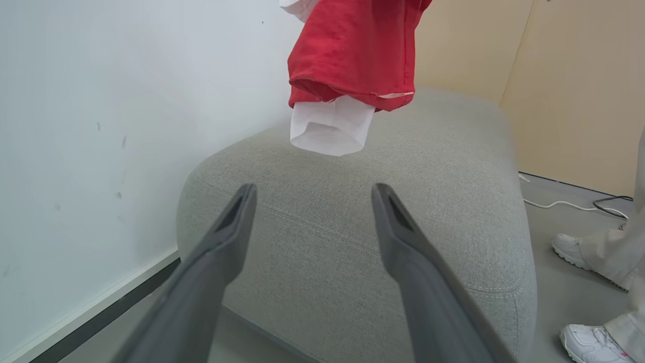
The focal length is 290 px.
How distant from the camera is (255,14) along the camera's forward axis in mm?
670

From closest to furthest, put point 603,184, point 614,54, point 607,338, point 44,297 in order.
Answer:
point 44,297 → point 607,338 → point 614,54 → point 603,184

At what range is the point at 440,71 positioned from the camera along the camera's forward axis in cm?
141.9

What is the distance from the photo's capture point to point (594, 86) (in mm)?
1190

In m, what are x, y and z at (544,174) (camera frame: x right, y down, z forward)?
(1.082, -0.036, 1.401)

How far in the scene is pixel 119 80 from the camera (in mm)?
449

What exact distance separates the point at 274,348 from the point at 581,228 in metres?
1.155

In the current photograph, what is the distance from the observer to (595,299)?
0.735m

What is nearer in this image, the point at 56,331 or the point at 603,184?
the point at 56,331

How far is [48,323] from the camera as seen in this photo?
17.25 inches

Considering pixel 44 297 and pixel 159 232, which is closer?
pixel 44 297

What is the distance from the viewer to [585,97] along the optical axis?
1.220 m

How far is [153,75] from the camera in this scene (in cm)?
49.8

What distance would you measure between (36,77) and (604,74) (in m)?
1.771

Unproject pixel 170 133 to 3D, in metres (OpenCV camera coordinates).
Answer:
(-0.301, -0.096, 0.561)

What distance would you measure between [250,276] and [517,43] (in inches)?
57.87

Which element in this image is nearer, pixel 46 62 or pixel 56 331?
pixel 46 62

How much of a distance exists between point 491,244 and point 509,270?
36 millimetres

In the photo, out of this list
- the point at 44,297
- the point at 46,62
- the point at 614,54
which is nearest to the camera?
the point at 46,62

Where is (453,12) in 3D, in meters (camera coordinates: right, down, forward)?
(0.597, -0.768, 1.301)

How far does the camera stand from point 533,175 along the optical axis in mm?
1424

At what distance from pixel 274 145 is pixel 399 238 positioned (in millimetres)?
452

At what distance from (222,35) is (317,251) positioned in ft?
1.676
